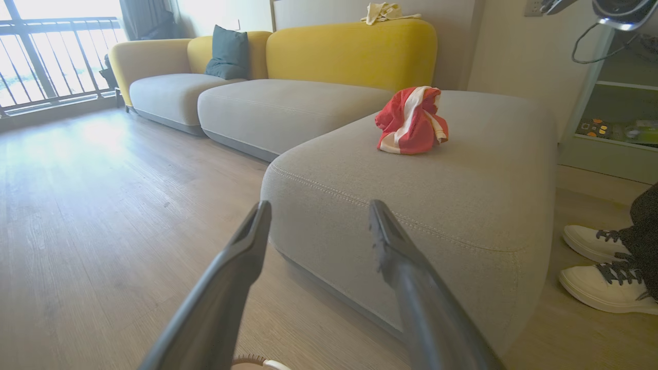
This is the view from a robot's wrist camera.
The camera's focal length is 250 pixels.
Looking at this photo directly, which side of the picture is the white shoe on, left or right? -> Right
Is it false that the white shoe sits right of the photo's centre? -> No
